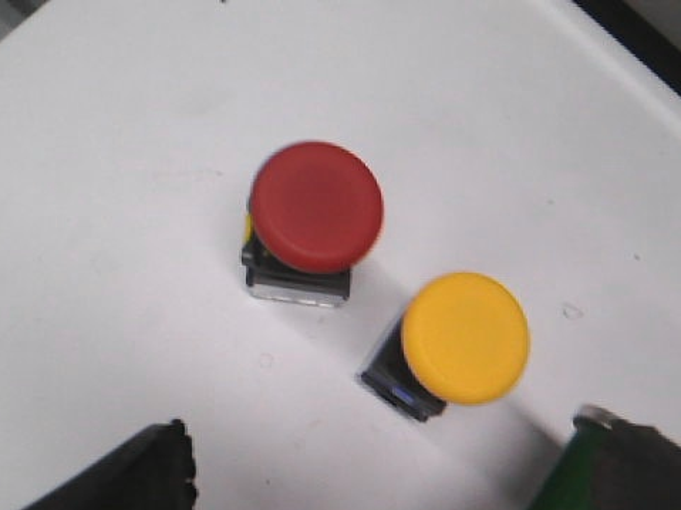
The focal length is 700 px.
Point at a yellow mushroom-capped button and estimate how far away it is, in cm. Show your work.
Position in the image: (464, 333)
Opposite edges: (464, 273), (464, 404)
Span in pixels = 404 - 273 = 131 px
True span ≈ 3.8 cm
Depth = focal length * true span / span in pixels = 700 * 3.8 / 131 = 20.3 cm
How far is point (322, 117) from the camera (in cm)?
28.2
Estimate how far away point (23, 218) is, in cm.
25.0
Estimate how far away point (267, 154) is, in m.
0.274
